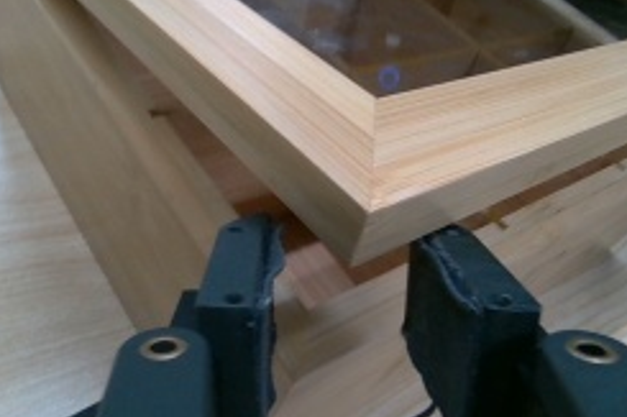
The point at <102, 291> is 0 in above the table.
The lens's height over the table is 7 in.
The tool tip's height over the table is 3 in.
